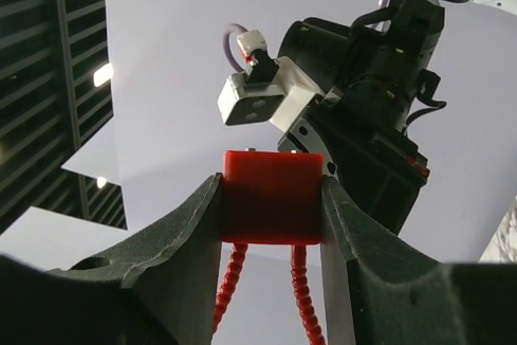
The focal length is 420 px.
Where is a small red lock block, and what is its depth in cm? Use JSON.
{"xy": [271, 188], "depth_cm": 13.6}
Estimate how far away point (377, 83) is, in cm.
33.7
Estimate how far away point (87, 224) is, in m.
1.106
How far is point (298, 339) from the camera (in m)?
0.949
